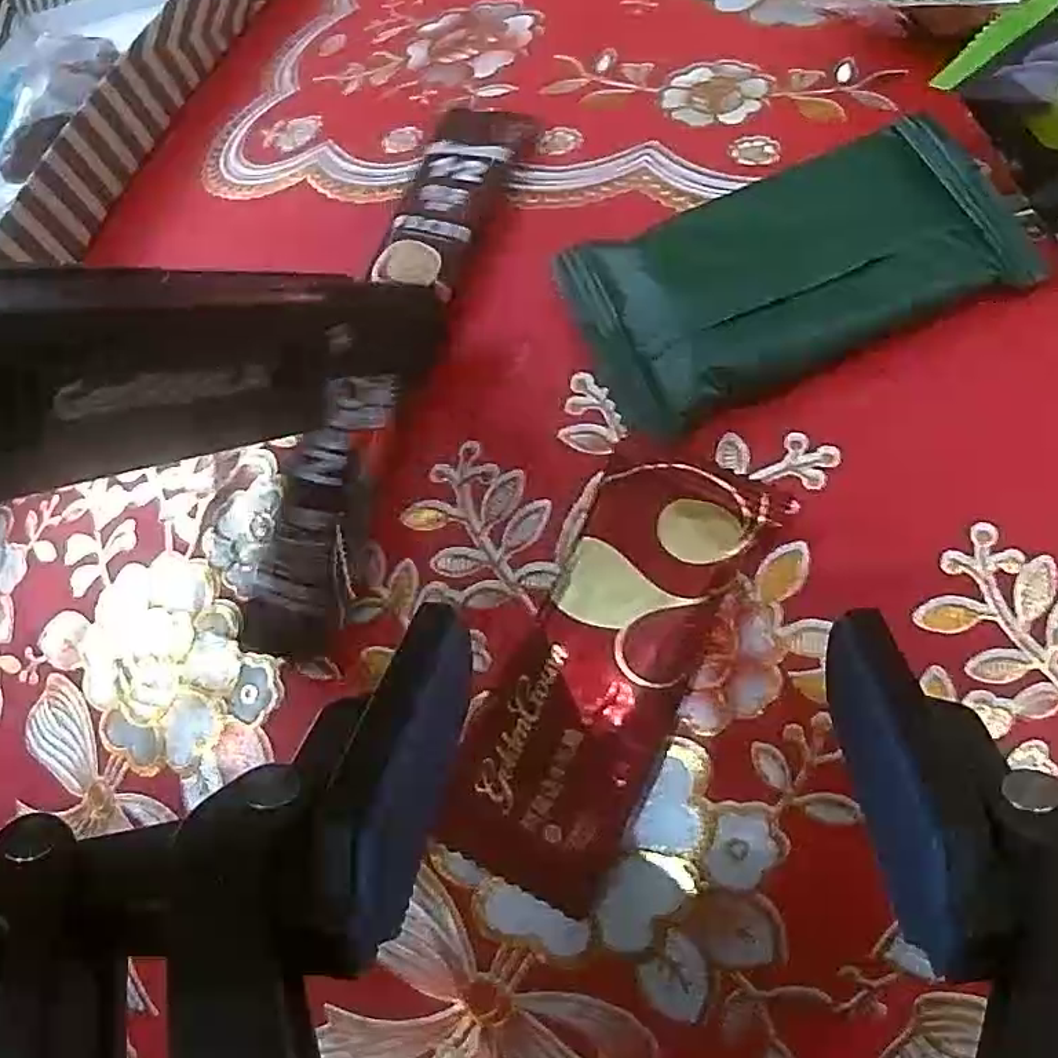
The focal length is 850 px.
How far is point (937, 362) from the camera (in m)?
0.162
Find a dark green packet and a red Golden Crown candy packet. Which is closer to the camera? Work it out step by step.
Dark green packet: pixel (743, 295), depth ≈ 16.9 cm
Red Golden Crown candy packet: pixel (568, 736), depth ≈ 13.3 cm
Comparison: 13.3 < 16.9
Closer to the camera: red Golden Crown candy packet
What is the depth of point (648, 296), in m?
0.173
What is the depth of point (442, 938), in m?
0.129
